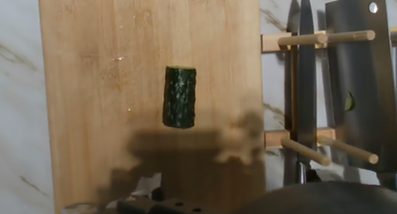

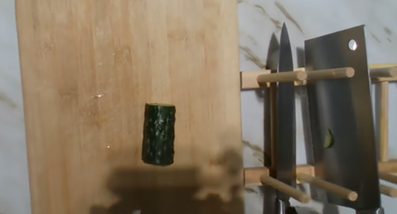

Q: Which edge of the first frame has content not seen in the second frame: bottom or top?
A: bottom
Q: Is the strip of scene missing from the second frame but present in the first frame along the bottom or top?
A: bottom
